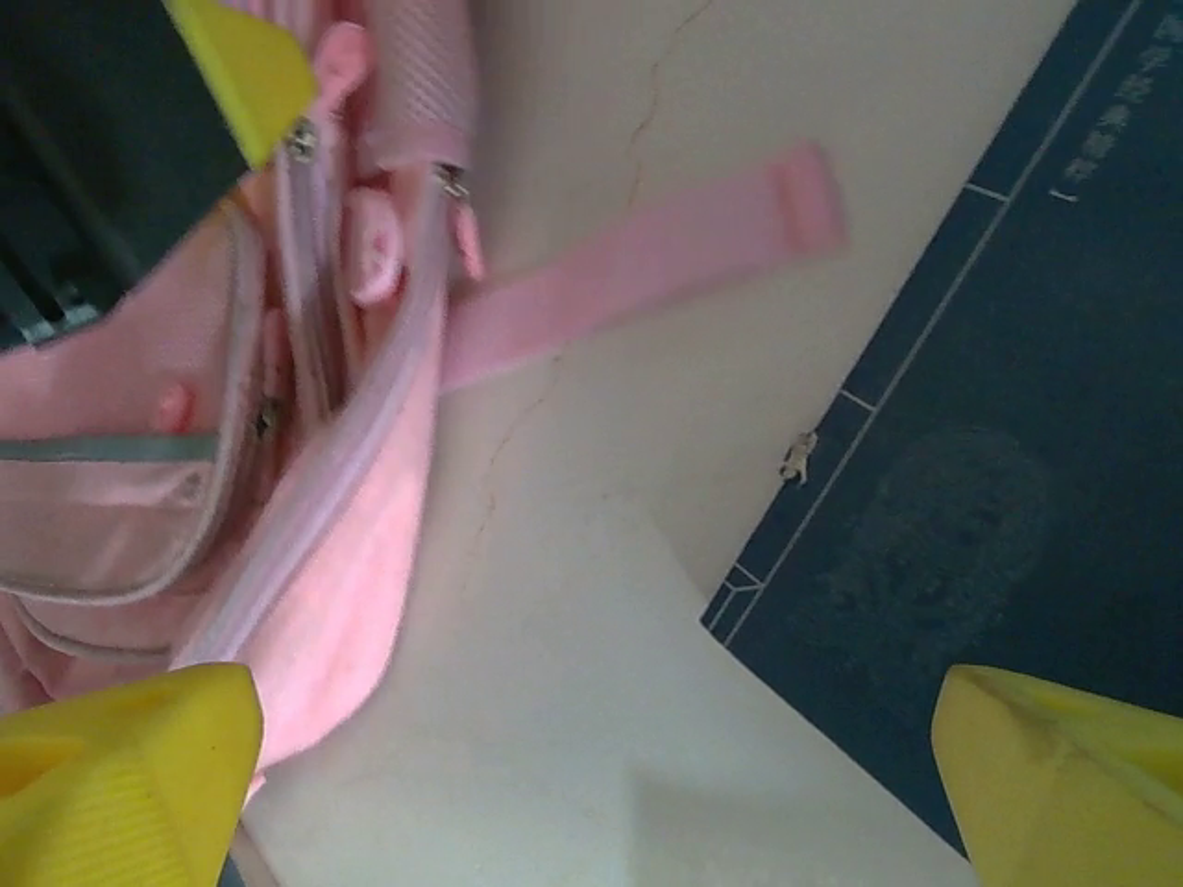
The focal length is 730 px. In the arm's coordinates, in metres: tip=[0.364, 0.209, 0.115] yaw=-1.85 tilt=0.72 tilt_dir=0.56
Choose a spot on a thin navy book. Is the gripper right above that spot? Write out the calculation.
Thin navy book: pixel (980, 499)
Going straight down, the gripper lands at: (809, 587)
Error right in the picture ≈ 0.035 m
Error up in the picture ≈ 0.022 m
Picture right, in the arm's axes = (cos(yaw), sin(yaw)) = (cos(-1.85), sin(-1.85)) = (-0.276, -0.961)
Picture up, in the arm's axes = (-sin(yaw), cos(yaw)) = (0.961, -0.276)
Move = error right × picture right + error up × picture up = 0.035 × (-0.276, -0.961) + 0.022 × (0.961, -0.276) = (0.011, -0.040) m
Target = tip + move = (0.364, 0.209) + (0.011, -0.040) = (0.375, 0.169) m
Distance to move = √(0.011² + (-0.040)²) = 0.041 m
Lined up (within 0.02 m)? 0.041 ≥ 0.02, so no
